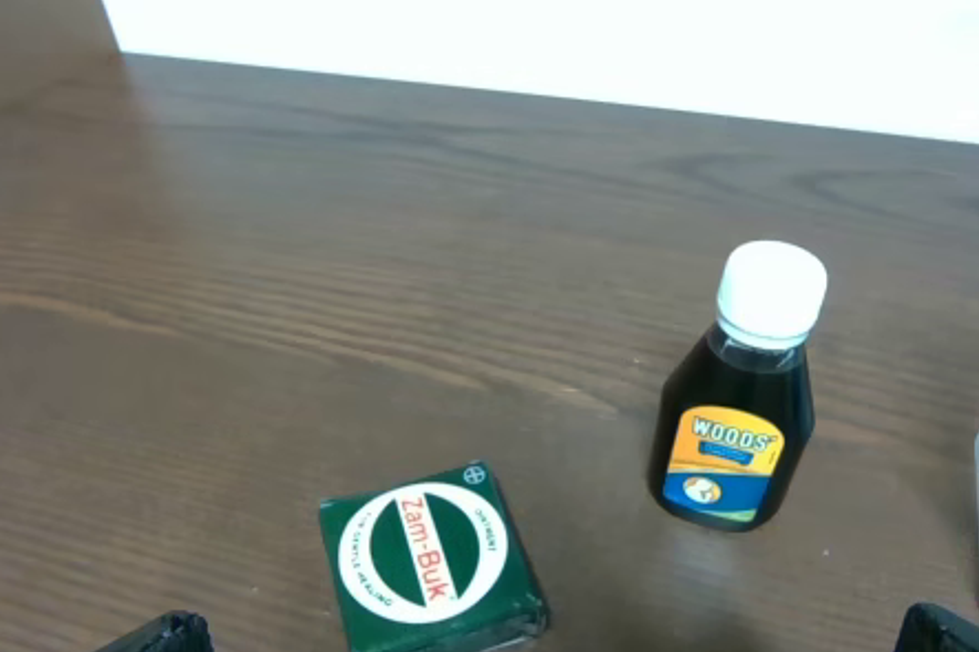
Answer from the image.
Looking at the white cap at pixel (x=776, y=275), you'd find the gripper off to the left in this shot.
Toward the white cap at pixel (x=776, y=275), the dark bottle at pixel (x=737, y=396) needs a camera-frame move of 0.6 cm to the right, 3.6 cm up and 2.1 cm back.
